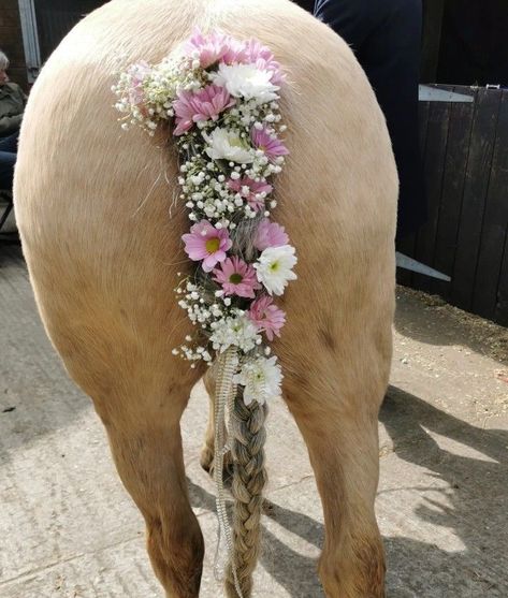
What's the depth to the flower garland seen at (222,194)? 106.2 cm
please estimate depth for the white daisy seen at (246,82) 104.7 cm
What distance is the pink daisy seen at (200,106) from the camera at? 105.9 cm
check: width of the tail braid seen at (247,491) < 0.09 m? yep
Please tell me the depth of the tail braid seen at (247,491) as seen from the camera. 120.3 cm
